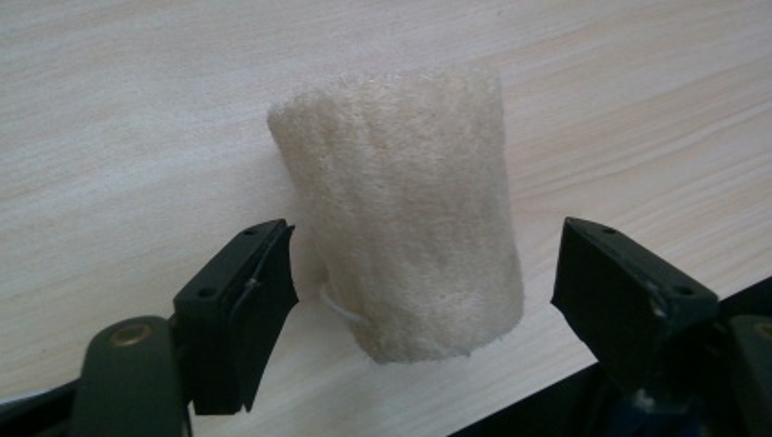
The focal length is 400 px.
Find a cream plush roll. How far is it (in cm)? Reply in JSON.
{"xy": [390, 141], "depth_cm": 9.1}
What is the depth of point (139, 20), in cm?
13.3
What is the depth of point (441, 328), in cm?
10.2
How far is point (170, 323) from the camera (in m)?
0.07
